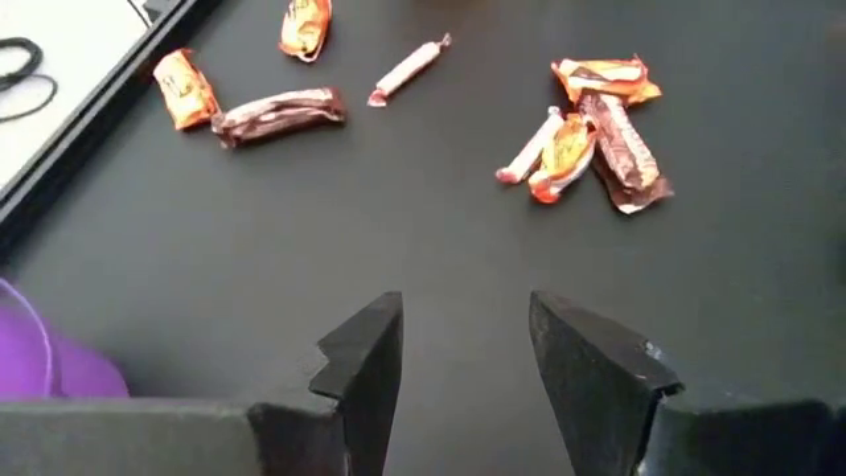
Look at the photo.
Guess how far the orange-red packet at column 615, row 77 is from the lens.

32 centimetres

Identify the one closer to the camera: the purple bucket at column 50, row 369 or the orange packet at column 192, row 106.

the purple bucket

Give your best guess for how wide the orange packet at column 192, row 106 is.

4 centimetres

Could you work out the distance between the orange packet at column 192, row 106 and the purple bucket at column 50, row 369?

22 centimetres

